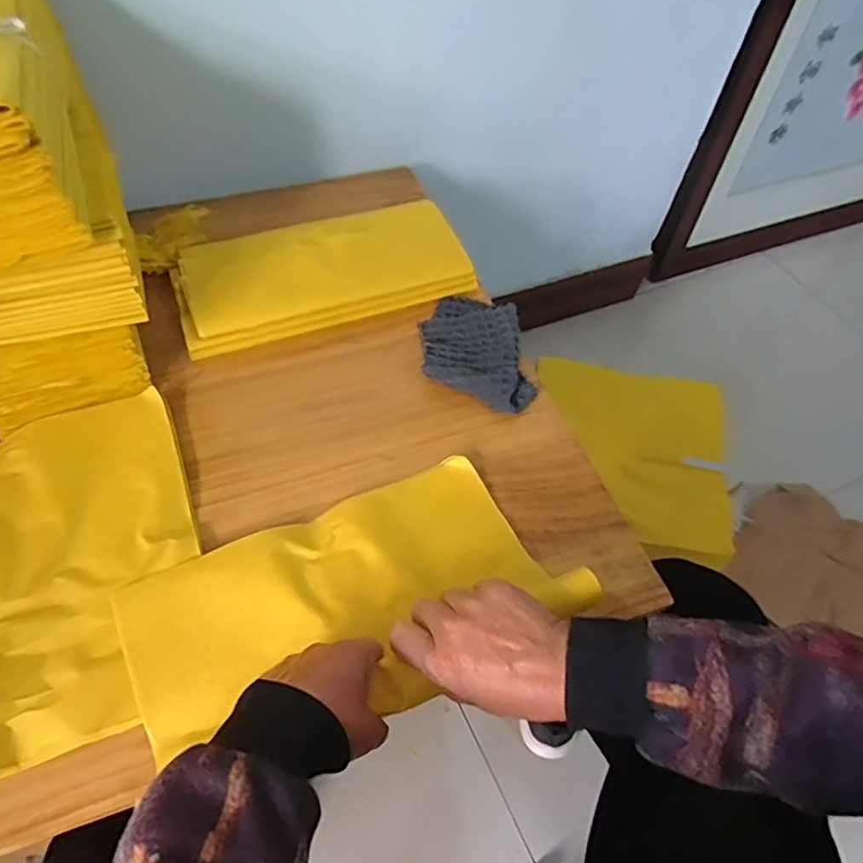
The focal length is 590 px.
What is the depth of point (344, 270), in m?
0.619
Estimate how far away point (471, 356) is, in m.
0.609
